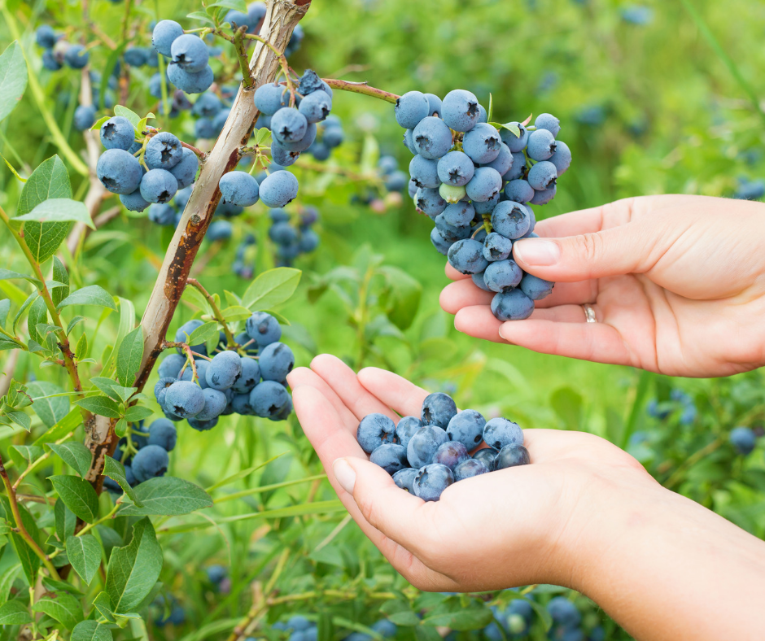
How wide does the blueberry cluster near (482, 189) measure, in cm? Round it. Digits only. 7
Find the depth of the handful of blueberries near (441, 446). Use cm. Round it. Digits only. 41
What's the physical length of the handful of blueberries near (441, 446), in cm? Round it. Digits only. 7
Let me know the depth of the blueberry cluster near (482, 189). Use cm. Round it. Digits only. 40
